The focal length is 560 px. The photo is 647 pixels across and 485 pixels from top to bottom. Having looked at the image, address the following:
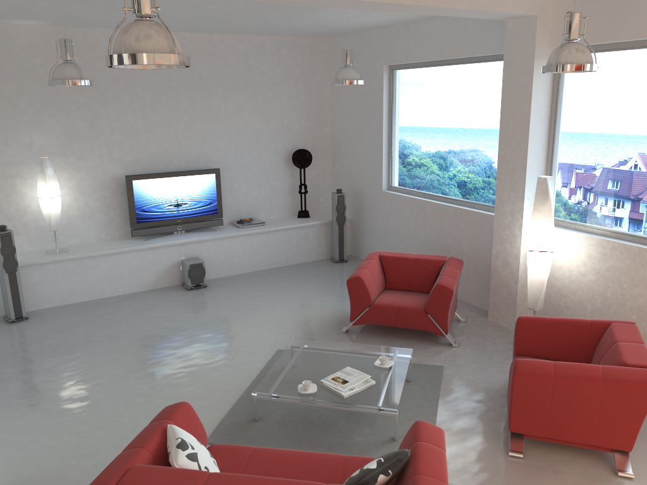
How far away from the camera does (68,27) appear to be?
23.7 ft

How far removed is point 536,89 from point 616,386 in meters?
3.14

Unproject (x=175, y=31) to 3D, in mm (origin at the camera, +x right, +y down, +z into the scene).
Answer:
(-2064, -2944, 7806)

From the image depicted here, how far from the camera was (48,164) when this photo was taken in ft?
23.4

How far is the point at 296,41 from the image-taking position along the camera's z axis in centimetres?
883

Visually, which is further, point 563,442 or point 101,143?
point 101,143

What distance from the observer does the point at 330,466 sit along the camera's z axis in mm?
3381

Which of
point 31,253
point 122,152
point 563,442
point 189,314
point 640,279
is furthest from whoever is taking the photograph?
point 122,152

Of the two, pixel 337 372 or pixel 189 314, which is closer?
pixel 337 372

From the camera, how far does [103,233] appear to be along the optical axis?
314 inches

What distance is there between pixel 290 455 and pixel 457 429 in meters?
1.57

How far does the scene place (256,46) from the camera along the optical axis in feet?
28.0

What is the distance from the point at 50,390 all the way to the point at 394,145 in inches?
215

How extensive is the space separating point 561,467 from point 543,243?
226 cm

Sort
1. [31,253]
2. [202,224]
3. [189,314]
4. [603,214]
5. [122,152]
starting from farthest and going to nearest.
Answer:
1. [202,224]
2. [122,152]
3. [31,253]
4. [189,314]
5. [603,214]

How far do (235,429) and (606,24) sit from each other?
4788 mm

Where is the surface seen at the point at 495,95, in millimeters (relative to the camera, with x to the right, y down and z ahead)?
(1981, -1697, 6445)

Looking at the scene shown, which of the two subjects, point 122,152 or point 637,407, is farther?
point 122,152

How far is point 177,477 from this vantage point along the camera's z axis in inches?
110

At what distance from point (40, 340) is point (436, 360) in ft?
14.2

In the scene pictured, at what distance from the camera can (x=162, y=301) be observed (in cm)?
738

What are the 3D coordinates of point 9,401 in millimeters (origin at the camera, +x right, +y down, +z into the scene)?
(-2779, 1410, 4953)

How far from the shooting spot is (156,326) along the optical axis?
6554 mm
